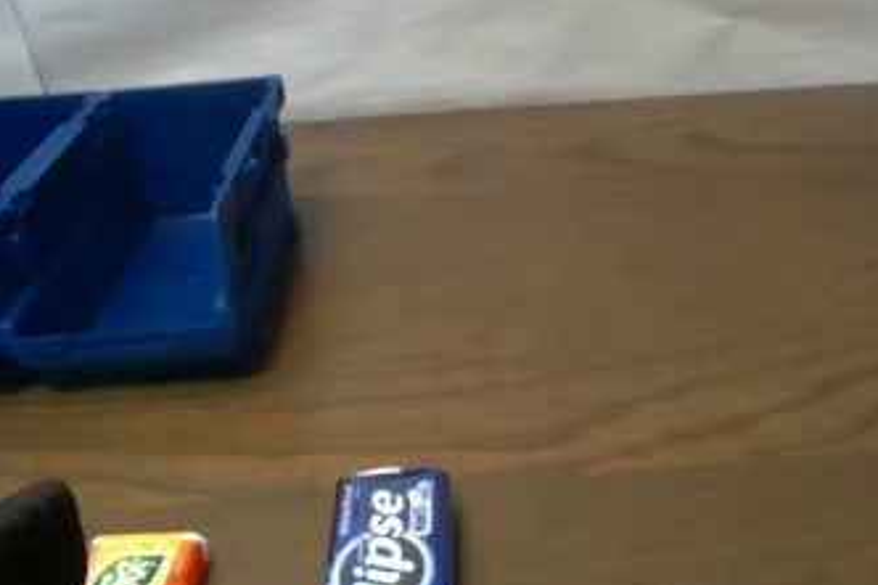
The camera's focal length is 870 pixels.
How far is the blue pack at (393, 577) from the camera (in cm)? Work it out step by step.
Physical span ≈ 3.9 cm
Edge pixels: (326, 577), (456, 577)
Apparent span = 456 - 326 = 130 px
Distance from the camera = focal length · physical span / apparent span = 870 · 3.9 / 130 = 26.1 cm
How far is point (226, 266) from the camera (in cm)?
35.1
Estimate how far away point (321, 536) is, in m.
0.31
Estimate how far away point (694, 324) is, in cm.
40.0
